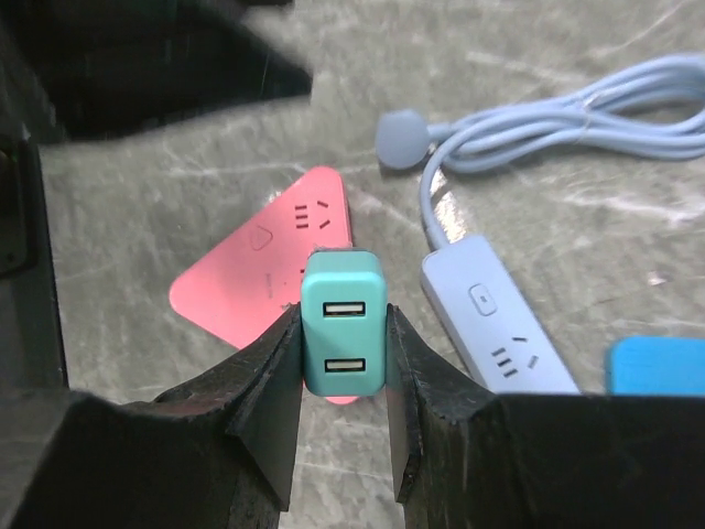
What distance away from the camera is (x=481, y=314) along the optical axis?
0.246 m

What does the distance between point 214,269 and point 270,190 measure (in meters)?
0.082

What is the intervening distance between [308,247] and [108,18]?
0.168 m

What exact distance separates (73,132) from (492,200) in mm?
238

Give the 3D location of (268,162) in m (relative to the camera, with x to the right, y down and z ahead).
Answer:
(-0.070, -0.076, 0.330)

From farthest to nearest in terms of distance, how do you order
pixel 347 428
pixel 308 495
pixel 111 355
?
1. pixel 111 355
2. pixel 308 495
3. pixel 347 428

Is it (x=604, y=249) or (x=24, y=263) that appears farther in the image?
(x=24, y=263)

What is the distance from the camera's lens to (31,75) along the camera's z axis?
0.114 meters

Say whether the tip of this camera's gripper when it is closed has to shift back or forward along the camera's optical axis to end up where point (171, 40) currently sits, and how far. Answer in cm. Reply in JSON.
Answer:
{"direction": "back", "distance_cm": 2.1}

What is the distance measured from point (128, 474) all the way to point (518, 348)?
0.236 metres

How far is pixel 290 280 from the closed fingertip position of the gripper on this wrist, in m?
0.126

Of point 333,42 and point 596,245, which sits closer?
point 596,245

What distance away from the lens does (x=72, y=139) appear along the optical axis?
0.128 m

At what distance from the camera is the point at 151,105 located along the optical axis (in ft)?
0.450

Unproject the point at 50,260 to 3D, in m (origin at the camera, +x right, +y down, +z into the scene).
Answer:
(-0.257, -0.001, 0.354)

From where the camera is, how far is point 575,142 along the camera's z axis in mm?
272

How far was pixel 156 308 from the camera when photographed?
32.6 cm

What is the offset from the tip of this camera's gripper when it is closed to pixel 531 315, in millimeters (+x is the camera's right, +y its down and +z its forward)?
(102, 12, 95)

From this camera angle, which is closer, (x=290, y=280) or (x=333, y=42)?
(x=290, y=280)

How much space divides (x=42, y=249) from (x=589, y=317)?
0.418m

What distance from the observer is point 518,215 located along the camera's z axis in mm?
284

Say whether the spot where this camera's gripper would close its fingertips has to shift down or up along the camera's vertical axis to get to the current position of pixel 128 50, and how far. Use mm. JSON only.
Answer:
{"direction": "up", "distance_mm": 81}

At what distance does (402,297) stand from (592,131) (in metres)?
0.155

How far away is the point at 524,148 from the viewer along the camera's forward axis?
268mm

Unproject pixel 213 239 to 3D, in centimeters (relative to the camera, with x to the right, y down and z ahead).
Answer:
(-11.1, -1.7, 32.7)

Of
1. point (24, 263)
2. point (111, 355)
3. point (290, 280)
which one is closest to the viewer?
point (290, 280)

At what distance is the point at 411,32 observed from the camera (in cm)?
32.7
